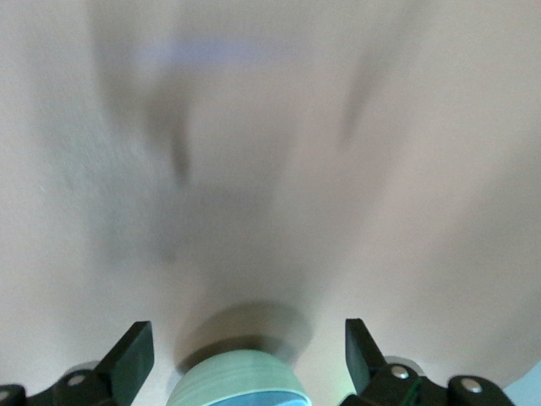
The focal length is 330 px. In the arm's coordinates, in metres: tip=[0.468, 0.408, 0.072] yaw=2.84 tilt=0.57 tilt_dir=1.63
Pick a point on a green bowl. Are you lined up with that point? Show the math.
Green bowl: pixel (237, 379)
Spot straight below the gripper: (230, 228)
Gap right in the picture ≈ -0.010 m, after correcting for the viewing angle (in raw pixels, the point is right of the landing spot)
Gap up in the picture ≈ -0.128 m
Picture right, in the arm's axes = (cos(yaw), sin(yaw)) = (cos(2.84), sin(2.84)) = (-0.955, 0.297)
Picture up, in the arm's axes = (-sin(yaw), cos(yaw)) = (-0.297, -0.955)
Move = gap right · picture right + gap up · picture up = -0.010 · (-0.955, 0.297) + (-0.128) · (-0.297, -0.955) = (0.048, 0.119) m
New position = tip + move = (0.468, 0.408) + (0.048, 0.119) = (0.516, 0.527) m
Length of the move = √(0.048² + 0.119²) = 0.128 m
Lined up (within 0.02 m)? 0.128 ≥ 0.02, so no
